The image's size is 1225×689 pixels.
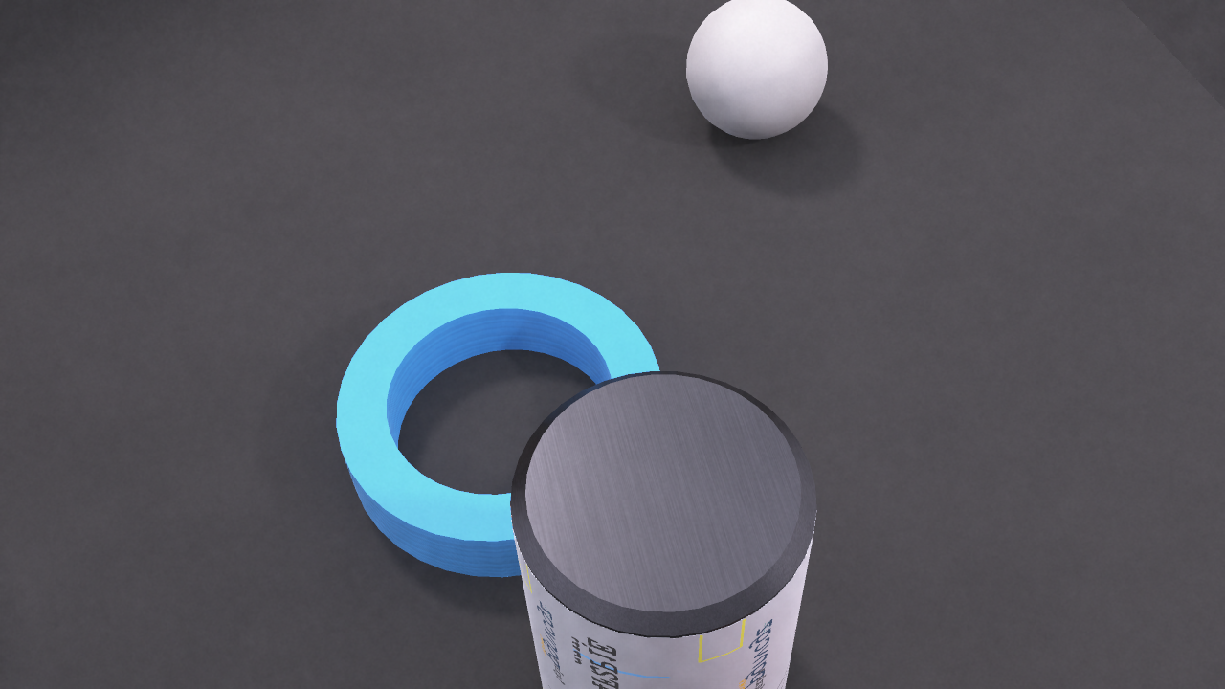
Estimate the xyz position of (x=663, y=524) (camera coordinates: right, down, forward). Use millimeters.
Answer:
(12, 42, 303)

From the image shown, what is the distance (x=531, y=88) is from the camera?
22.10 inches

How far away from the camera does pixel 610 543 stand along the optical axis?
301mm

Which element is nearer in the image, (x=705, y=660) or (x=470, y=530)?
(x=705, y=660)

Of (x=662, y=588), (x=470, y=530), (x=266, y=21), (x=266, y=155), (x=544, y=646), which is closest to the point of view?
(x=662, y=588)

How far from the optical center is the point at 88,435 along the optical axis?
0.458 metres

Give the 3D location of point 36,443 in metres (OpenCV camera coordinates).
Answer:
(-0.203, 0.035, 0.456)

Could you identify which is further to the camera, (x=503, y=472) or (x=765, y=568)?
(x=503, y=472)

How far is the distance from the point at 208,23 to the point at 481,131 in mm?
152

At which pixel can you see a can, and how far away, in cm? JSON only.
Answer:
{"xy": [663, 537], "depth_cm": 30.1}

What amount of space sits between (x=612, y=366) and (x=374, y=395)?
0.081 metres

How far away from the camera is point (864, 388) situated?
18.08 inches

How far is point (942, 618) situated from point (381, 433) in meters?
0.189

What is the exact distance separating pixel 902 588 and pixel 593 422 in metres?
0.145

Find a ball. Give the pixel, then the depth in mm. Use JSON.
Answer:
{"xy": [756, 67], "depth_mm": 495}

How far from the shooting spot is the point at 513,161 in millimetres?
535

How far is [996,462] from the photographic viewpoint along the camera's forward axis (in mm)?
439

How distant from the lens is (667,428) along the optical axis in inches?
12.59

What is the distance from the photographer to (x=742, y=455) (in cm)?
31.4
